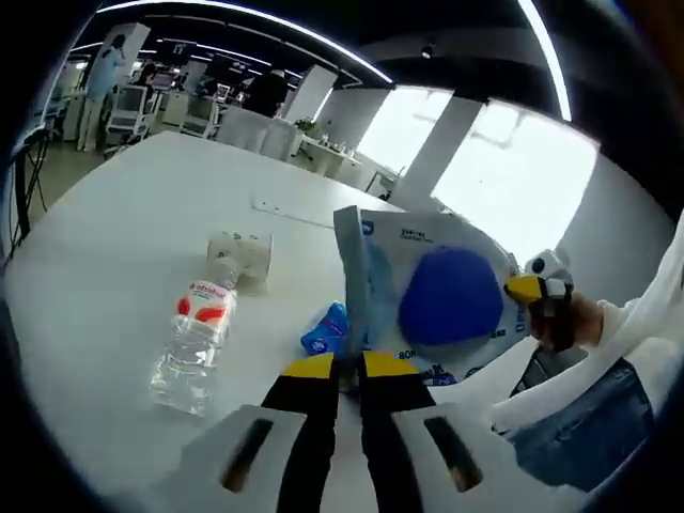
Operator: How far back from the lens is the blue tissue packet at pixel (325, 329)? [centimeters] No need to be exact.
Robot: 25 centimeters
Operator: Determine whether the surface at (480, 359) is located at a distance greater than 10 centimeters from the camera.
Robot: Yep
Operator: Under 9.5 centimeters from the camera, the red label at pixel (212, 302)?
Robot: Nope
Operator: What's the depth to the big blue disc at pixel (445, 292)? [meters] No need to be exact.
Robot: 0.16 meters
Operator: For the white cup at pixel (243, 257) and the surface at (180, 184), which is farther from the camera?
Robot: The surface at (180, 184)
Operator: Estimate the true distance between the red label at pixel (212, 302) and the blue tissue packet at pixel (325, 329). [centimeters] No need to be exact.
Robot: 13 centimeters
